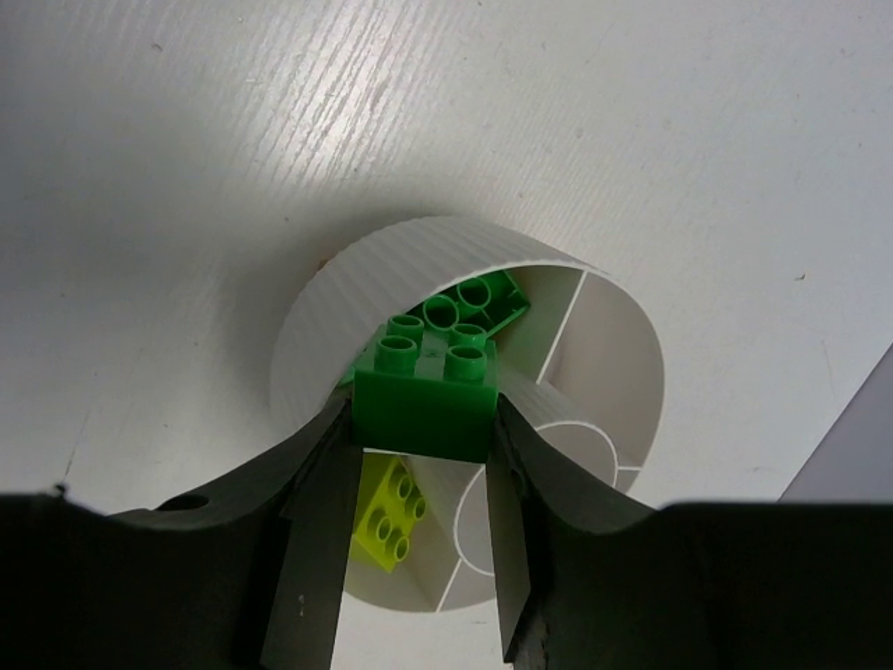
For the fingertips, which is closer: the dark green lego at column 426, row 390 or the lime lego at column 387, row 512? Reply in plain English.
The dark green lego is closer.
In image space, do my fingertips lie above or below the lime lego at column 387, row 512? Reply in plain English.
In the 2D image, the fingertips are above the lime lego at column 387, row 512.
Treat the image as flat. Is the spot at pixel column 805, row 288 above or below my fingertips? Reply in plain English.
In the image, the spot at pixel column 805, row 288 is above the fingertips.
